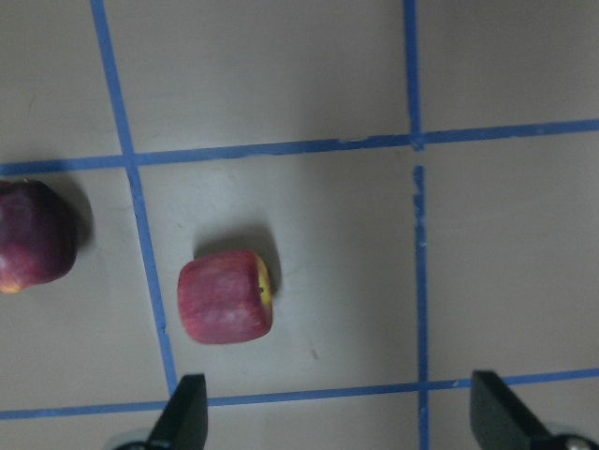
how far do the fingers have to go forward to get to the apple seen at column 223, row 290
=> 167 millimeters
